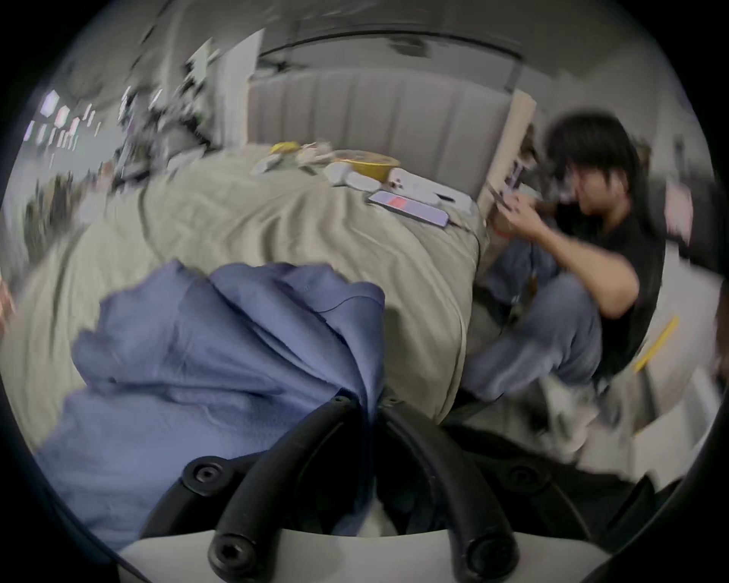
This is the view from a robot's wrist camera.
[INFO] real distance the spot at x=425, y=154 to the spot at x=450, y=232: 347 millimetres.
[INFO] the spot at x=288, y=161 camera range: 529 millimetres.
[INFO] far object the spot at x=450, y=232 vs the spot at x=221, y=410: The spot at x=450, y=232.
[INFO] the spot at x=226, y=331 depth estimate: 135 millimetres.
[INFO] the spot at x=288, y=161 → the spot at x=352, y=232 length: 429 millimetres.
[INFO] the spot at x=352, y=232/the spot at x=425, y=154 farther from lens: The spot at x=425, y=154.
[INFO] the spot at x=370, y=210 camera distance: 359 millimetres.
